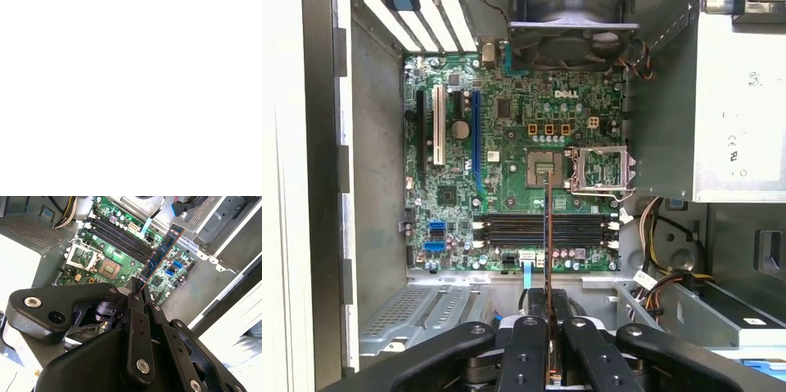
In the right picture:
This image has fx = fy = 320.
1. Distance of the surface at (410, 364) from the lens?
Roughly 0.09 metres from the viewpoint.
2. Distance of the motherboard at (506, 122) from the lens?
Roughly 0.36 metres from the viewpoint.
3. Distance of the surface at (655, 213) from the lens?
Roughly 0.37 metres from the viewpoint.
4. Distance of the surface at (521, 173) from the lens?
Roughly 0.37 metres from the viewpoint.
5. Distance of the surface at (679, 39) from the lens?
Roughly 0.24 metres from the viewpoint.
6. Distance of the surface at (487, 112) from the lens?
Roughly 0.36 metres from the viewpoint.
